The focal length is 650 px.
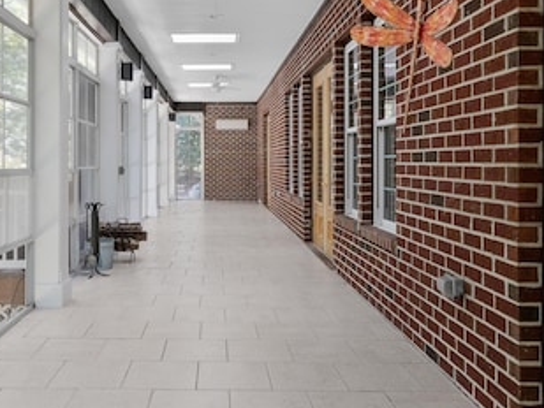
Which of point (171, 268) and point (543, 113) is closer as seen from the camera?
point (543, 113)

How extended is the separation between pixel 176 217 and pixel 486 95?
9.97 m

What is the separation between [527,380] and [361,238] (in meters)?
2.79

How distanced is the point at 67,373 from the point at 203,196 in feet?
47.6

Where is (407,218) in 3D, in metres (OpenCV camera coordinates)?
(0.83, 0.09, 4.13)

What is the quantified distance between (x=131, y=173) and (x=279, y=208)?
3.25 metres

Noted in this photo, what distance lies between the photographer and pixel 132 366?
345 cm

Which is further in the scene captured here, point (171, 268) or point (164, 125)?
point (164, 125)

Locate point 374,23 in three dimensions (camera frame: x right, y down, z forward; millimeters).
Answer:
(779, -1393, 4986)

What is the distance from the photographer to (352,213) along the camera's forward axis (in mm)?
6370

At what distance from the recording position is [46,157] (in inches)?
182

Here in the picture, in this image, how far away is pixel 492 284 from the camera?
2874 mm

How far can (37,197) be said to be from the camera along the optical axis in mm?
4639

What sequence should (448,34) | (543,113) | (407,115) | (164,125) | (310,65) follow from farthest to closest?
(164,125) → (310,65) → (407,115) → (448,34) → (543,113)

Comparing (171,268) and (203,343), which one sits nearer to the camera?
(203,343)

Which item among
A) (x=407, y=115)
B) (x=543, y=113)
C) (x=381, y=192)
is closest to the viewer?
(x=543, y=113)

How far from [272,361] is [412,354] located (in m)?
0.82

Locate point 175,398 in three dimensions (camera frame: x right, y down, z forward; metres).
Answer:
(-0.45, 0.90, 3.02)

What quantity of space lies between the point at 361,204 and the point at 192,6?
2950 mm

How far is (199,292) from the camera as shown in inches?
214

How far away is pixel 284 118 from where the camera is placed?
10933mm

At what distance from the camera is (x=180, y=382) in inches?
127

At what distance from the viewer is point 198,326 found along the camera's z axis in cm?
432
